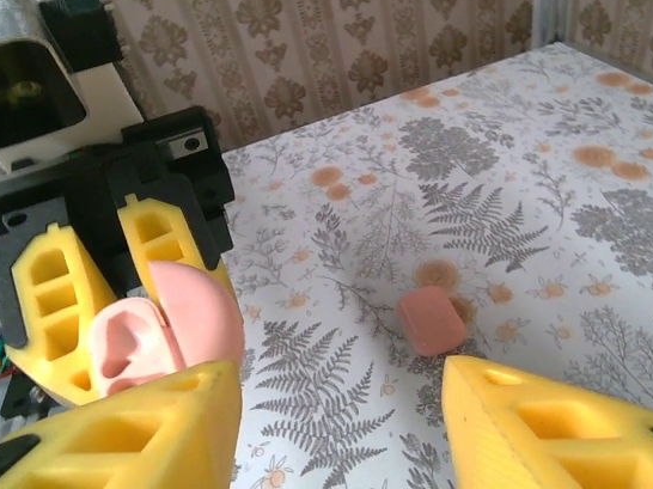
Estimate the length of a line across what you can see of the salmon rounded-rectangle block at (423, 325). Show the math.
Physical size ≈ 4.3 cm
Edges: (406, 334), (454, 310)
Apparent size = √((454 − 406)² + (334 − 310)²) = 54 px
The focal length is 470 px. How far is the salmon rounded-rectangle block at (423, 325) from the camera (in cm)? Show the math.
Depth = focal length × physical size ÷ apparent size = 470 × 4.3 ÷ 54 = 37.4 cm
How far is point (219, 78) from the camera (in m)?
0.704
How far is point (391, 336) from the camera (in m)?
0.389
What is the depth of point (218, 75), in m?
0.701
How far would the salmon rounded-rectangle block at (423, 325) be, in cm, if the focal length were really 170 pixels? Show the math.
Depth = focal length × physical size ÷ apparent size = 170 × 4.3 ÷ 54 = 13.5 cm
